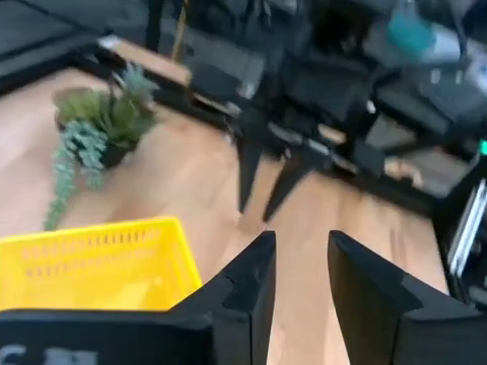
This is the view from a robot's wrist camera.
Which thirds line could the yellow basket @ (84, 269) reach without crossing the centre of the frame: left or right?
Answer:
Left.
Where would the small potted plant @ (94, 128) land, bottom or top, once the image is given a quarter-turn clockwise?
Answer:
Top.
